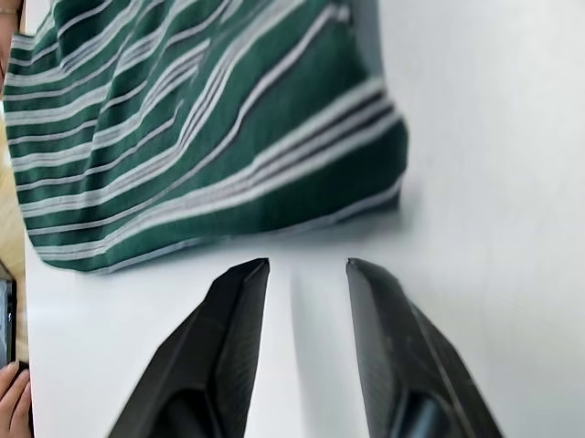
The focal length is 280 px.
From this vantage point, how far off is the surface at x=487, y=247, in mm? 85
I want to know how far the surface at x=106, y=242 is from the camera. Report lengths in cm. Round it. 20
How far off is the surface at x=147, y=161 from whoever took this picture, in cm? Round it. 16
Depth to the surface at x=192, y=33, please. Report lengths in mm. 134
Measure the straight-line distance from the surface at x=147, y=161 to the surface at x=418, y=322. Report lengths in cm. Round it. 17
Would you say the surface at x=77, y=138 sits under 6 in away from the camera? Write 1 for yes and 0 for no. 0
